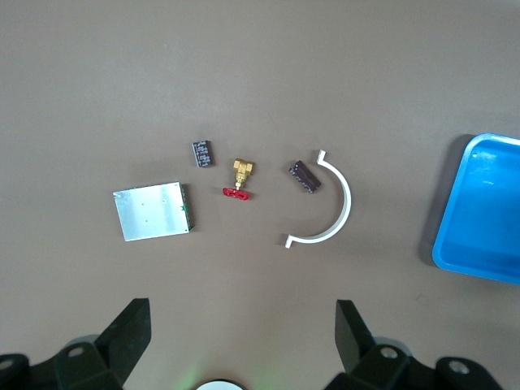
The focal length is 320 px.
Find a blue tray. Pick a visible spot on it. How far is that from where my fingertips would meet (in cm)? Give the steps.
Where the fingertips would meet: at (242, 317), depth: about 16.4 cm
Blue tray: at (477, 243), depth: about 62.0 cm
Forward = object depth - fingertip depth = 62.0 - 16.4 = 45.6 cm
Right of the fingertips: about 43.7 cm
Down from the fingertips: about 2.7 cm
Total distance = sqrt(forward^2 + right^2 + down^2) = sqrt(45.6^2 + 43.7^2 + 2.7^2) = 63.2 cm
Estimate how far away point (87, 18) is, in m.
0.572
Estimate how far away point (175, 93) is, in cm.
59.1
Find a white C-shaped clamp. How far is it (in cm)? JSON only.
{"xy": [323, 236], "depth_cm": 60.9}
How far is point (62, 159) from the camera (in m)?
0.622
